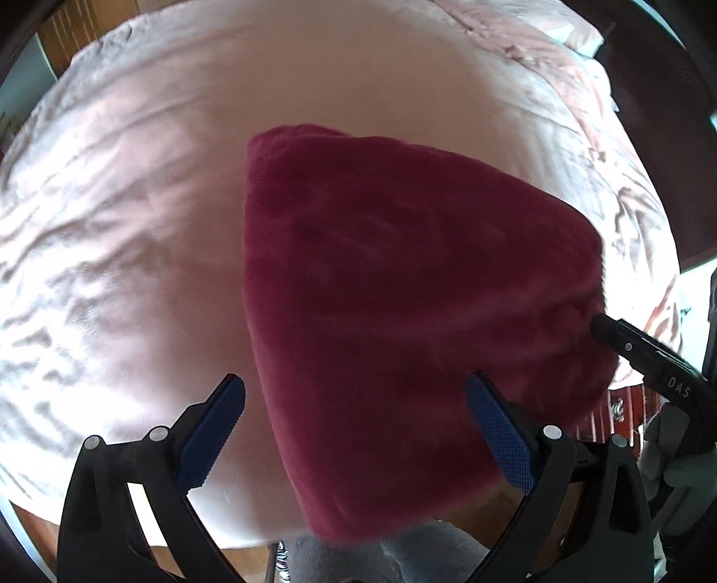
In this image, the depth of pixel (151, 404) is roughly 15.8 centimeters.
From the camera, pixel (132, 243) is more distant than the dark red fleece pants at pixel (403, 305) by 4.9 centimeters.
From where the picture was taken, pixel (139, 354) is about 16.3 centimeters away.
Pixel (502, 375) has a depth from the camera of 14.7 centimeters.
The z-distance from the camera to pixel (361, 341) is 13.0 centimeters.
